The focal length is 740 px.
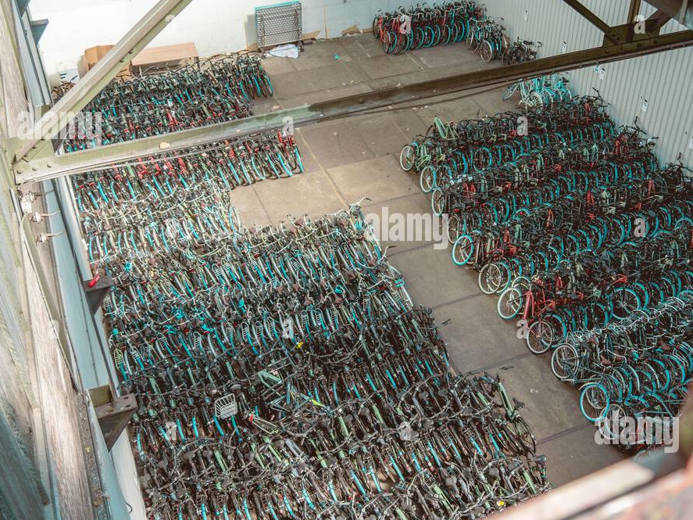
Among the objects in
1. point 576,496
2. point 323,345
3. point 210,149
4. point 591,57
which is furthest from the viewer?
point 210,149

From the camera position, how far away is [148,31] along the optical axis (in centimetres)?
607

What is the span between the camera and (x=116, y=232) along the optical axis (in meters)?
13.3

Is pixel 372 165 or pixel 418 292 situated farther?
pixel 372 165

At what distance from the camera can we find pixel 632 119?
15419 millimetres

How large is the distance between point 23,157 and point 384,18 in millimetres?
15552

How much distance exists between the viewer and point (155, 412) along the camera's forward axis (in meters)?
9.90

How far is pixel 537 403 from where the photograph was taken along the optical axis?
10684 mm

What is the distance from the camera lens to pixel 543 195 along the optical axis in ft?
44.3

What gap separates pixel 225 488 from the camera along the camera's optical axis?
907cm

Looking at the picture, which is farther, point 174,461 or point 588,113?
point 588,113

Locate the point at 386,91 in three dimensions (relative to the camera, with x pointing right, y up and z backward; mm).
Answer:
(387, 1613, -7113)

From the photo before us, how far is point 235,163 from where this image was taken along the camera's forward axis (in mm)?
15476

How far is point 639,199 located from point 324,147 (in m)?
6.82

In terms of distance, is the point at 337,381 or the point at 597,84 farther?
the point at 597,84

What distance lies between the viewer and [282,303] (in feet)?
37.8

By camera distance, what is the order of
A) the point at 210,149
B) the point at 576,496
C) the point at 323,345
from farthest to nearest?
the point at 210,149
the point at 323,345
the point at 576,496

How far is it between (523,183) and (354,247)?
3603mm

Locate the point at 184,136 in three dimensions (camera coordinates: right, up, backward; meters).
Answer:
(-1.49, 1.15, -7.02)

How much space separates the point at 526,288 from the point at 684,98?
5389 millimetres

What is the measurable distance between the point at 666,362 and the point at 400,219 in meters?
5.84

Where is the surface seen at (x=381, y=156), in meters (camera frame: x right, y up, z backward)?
(0.77, 2.24, -16.08)

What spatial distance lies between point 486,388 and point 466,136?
658cm
